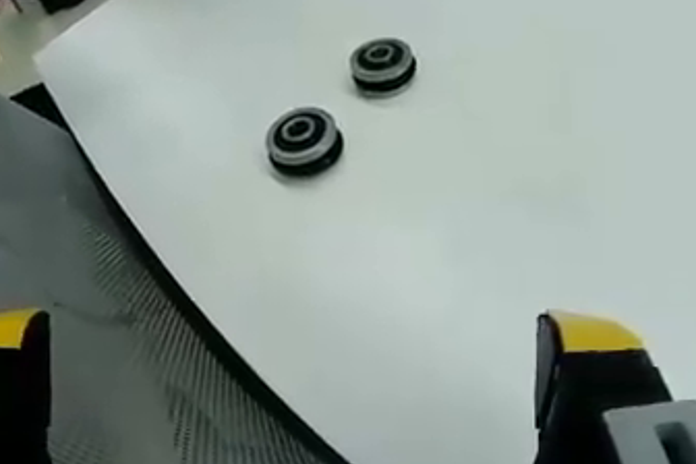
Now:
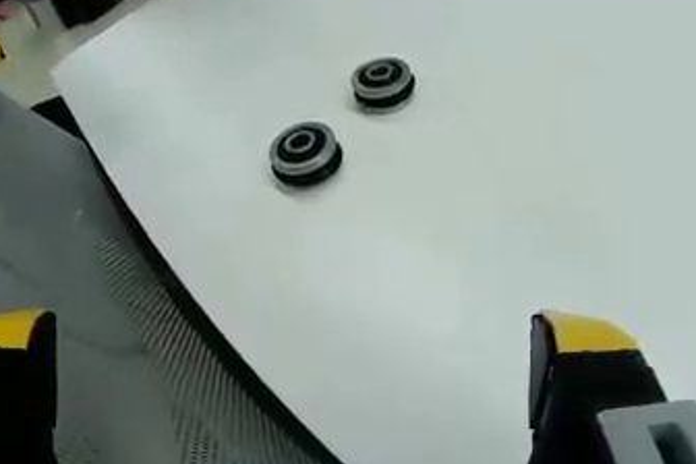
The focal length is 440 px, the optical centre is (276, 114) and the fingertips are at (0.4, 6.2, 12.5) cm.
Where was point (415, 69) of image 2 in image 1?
[416, 51]
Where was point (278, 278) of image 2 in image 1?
[279, 275]
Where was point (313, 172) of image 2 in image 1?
[313, 162]
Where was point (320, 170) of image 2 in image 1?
[320, 160]
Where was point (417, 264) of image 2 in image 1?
[425, 257]
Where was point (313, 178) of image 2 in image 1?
[313, 168]
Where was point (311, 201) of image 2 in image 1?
[310, 192]
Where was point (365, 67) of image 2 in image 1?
[364, 48]
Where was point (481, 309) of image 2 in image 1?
[481, 302]
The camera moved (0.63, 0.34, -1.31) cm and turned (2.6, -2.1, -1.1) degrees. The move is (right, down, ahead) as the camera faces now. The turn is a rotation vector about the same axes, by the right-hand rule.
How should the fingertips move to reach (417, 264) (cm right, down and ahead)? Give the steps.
In image 1: (425, 257)
Lens distortion: large, but it mostly cancels out here
With the camera's turn undone = (425, 257) rotated by (-2.6, 2.1, 1.1) degrees = (443, 285)
Shift in x = 443 - 417 = 26 px
Pixels from centre = 443 - 276 = 167 px
Depth = (focal length · move right - pixels from centre · move ahead) / shift = (440 · 0.63 - 167 · (-1.31)) / 26 = (277.2 - (-218.77)) / 26 = 495.97 / 26 = 19.1 cm
Right of the camera ≈ 6.6 cm
Down from the camera ≈ 7.0 cm
From the fingertips = (right, down, depth) - fingertips = (6.6, 7.0, 19.1) - (0.4, 6.2, 12.5) = (6.2, 0.8, 6.6) cm
Between the fingers? no
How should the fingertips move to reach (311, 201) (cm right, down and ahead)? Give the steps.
In image 1: (310, 192)
Lens distortion: small
With the camera's turn undone = (310, 192) rotated by (-2.6, 2.1, 1.1) degrees = (325, 214)
Shift in x = 325 - 311 = 14 px
Pixels from centre = 325 - 276 = 49 px
Depth = (focal length · move right - pixels from centre · move ahead) / shift = (440 · 0.63 - 49 · (-1.31)) / 14 = (277.2 - (-64.19)) / 14 = 341.39 / 14 = 24.4 cm
Right of the camera = (x - centre x) · depth / focal length = (311 - 276) · 24.4 / 440 = 1.9 cm
Down from the camera = (y - centre y) · depth / focal length = (201 - 114) · 24.4 / 440 = 4.8 cm
From the fingertips = (right, down, depth) - fingertips = (1.9, 4.8, 24.4) - (0.4, 6.2, 12.5) = (1.5, -1.4, 11.9) cm
Between the fingers? no
